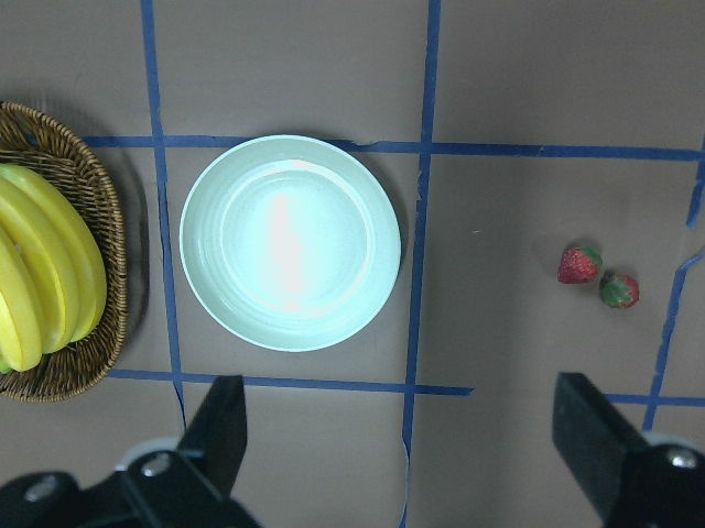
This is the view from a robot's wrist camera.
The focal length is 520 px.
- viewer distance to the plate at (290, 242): 473 mm
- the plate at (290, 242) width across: 197 mm
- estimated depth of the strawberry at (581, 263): 442 mm
